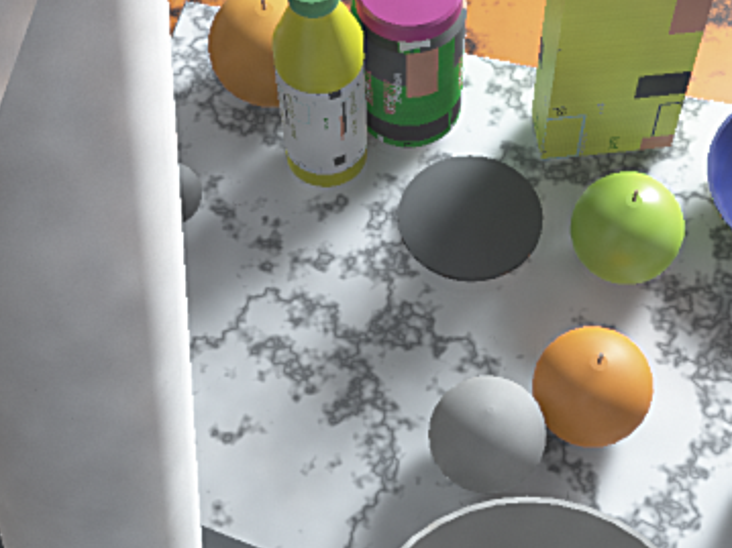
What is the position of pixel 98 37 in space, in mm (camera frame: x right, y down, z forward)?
(-70, -62, 385)

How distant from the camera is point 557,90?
884 millimetres

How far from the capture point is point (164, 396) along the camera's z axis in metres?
0.52

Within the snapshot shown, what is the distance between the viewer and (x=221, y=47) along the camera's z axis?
92.8 centimetres

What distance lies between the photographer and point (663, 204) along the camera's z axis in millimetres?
860

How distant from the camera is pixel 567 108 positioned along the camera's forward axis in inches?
35.51

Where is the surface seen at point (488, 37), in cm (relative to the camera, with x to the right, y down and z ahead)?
(17.2, -33.0, 204.3)

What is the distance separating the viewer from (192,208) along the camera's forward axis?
0.91 m

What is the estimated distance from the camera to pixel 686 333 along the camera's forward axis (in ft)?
2.90

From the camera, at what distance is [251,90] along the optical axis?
934mm

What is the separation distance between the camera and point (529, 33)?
204.5 centimetres
